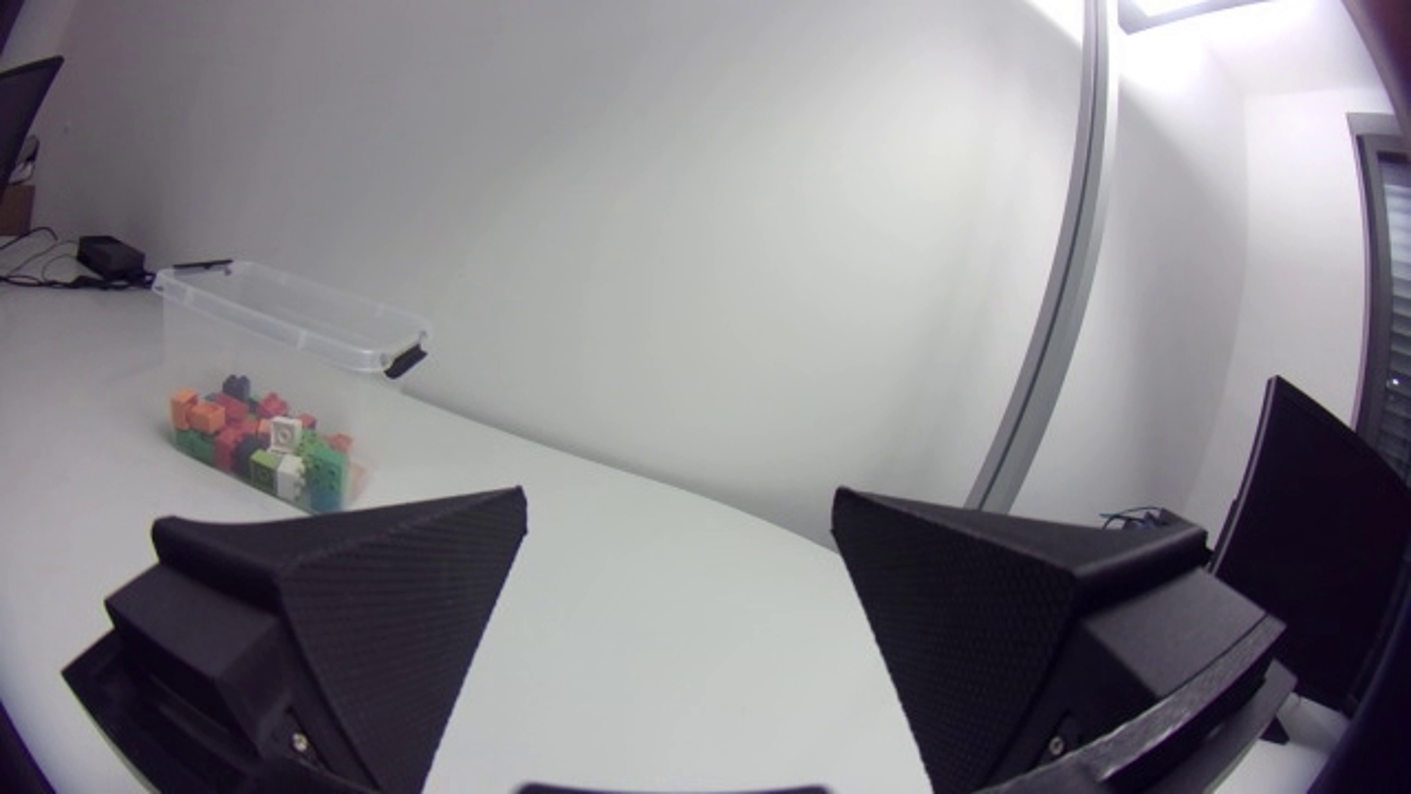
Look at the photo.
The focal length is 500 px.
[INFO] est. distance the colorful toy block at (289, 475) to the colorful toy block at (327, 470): 4.7 cm
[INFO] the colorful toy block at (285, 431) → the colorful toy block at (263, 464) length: 5.4 cm
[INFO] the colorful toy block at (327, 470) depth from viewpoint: 35.0 cm
